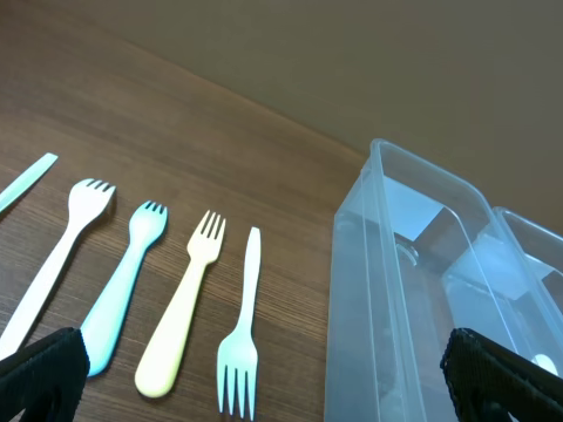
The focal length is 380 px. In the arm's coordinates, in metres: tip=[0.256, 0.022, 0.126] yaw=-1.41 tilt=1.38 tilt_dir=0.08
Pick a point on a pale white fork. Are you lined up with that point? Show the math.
Pale white fork: pixel (93, 191)
Spot straight below the gripper: below the picture
Offset right in the picture ≈ -0.090 m
Offset up in the picture ≈ 0.182 m
Picture right, in the arm's axes = (cos(yaw), sin(yaw)) = (cos(-1.41), sin(-1.41)) = (0.160, -0.987)
Picture up, in the arm's axes = (-sin(yaw), cos(yaw)) = (0.987, 0.160)
Move = offset right × picture right + offset up × picture up = -0.090 × (0.160, -0.987) + 0.182 × (0.987, 0.160) = (0.165, 0.118) m
Target = tip + move = (0.256, 0.022) + (0.165, 0.118) = (0.421, 0.140) m
Distance to move = √(0.165² + 0.118²) = 0.203 m
Lined up (within 0.02 m)? 0.203 ≥ 0.02, so no
